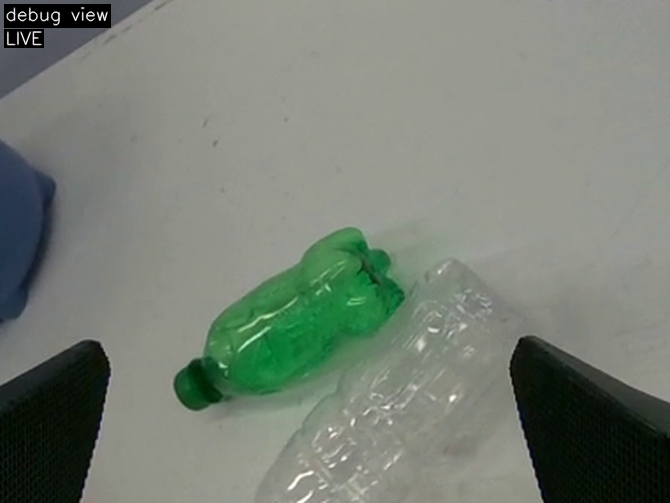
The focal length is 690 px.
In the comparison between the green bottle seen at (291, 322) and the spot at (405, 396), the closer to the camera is the spot at (405, 396).
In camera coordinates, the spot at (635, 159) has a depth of 0.365 meters.
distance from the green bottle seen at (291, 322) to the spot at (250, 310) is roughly 0.027 meters
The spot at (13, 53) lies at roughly 0.782 meters from the camera.
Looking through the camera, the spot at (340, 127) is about 0.487 meters away.
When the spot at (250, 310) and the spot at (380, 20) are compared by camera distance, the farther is the spot at (380, 20).
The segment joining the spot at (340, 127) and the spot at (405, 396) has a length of 0.219 meters.
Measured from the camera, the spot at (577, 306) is 0.356 meters away.
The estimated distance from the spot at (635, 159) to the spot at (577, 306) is 0.084 meters.
